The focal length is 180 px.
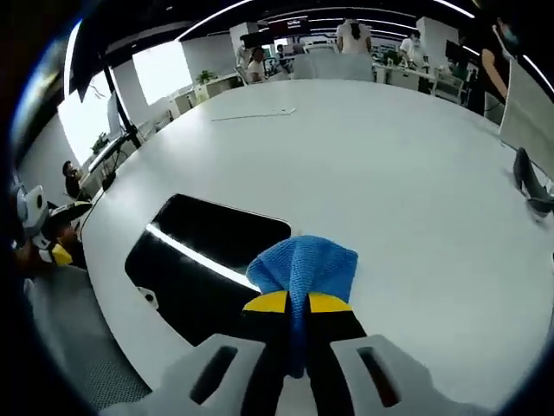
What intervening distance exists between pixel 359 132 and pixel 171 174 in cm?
39.2

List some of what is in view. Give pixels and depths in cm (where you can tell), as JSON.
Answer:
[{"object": "mirror", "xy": [203, 251]}, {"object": "blue cloth", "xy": [305, 264], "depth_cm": 10.7}]

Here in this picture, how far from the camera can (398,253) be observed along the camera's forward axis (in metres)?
0.153

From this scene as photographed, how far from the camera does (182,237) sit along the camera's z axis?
202 millimetres

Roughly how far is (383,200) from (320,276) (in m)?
0.142

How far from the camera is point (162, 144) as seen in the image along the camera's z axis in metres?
0.507

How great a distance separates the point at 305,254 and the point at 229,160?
25.5cm

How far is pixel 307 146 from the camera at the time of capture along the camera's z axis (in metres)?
0.295

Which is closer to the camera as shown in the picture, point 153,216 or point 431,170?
point 431,170

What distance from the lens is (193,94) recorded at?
12.251 ft

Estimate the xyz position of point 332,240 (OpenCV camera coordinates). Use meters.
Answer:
(0.046, 0.030, 0.176)

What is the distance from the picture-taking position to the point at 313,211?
8.01 inches

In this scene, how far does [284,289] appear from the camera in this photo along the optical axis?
4.31 inches

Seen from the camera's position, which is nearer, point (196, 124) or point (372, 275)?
point (372, 275)

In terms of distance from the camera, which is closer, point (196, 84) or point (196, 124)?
point (196, 124)

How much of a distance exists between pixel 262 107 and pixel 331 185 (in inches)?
16.22

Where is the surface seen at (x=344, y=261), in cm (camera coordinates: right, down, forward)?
(4.2, 3.7, 12.4)

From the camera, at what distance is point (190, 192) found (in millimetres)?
266
